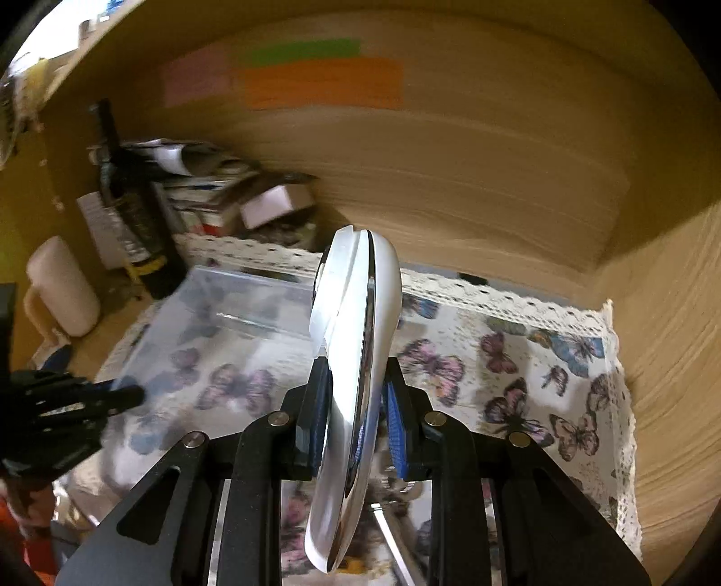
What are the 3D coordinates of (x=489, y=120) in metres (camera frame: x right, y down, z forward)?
(0.150, -0.198, 0.235)

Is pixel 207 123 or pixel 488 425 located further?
pixel 207 123

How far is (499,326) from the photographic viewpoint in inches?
11.46

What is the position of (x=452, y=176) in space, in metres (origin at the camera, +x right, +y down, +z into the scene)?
(0.120, -0.148, 0.299)

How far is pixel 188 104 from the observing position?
0.301 meters

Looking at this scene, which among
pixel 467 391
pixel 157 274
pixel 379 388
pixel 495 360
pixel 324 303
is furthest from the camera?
pixel 157 274

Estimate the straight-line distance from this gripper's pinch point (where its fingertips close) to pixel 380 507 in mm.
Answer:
124

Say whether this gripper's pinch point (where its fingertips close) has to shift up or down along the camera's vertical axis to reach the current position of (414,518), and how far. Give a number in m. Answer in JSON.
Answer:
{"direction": "down", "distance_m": 0.133}

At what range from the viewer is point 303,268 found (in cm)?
32.9

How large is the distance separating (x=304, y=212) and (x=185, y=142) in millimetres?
190

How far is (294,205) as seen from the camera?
0.324 m

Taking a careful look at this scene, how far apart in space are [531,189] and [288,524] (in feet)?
1.383

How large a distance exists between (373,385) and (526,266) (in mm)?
347

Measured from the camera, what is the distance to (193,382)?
9.49 inches

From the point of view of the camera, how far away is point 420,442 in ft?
0.239

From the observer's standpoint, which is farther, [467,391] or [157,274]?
[157,274]

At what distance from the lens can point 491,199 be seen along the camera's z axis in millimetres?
301

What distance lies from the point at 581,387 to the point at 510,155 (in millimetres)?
279

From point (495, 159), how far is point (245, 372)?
358 millimetres

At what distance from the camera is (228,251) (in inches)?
13.15

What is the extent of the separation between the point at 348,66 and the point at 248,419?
1.255 ft

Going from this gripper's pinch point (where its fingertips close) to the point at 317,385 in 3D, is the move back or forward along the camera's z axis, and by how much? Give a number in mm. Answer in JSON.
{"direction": "back", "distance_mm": 35}

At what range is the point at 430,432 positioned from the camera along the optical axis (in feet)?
0.244

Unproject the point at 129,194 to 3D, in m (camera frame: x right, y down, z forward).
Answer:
(-0.262, -0.122, 0.230)

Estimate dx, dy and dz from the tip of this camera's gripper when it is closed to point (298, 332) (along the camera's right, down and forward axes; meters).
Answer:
(-0.059, -0.002, 0.157)

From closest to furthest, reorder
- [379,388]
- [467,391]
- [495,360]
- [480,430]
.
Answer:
[379,388] → [480,430] → [467,391] → [495,360]
